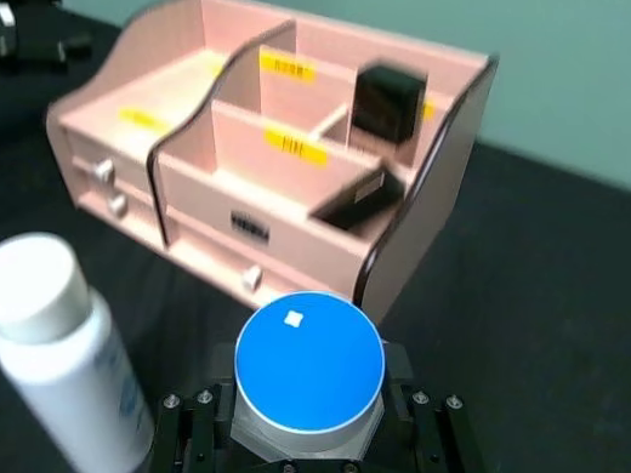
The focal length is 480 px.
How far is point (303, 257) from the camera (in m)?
0.288
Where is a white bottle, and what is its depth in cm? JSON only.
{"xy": [62, 355], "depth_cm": 18.3}
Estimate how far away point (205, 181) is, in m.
0.303
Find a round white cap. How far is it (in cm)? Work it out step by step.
Position in the image: (29, 286)
Edge pixels: (7, 239), (49, 341)
Size in the image = √((49 - 7)² + (341 - 239)²) = 110 px
Actual size ≈ 4.2 cm
Distance = focal length × actual size / size in the image = 480 × 4.2 / 110 = 18.3 cm
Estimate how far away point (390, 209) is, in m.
0.274
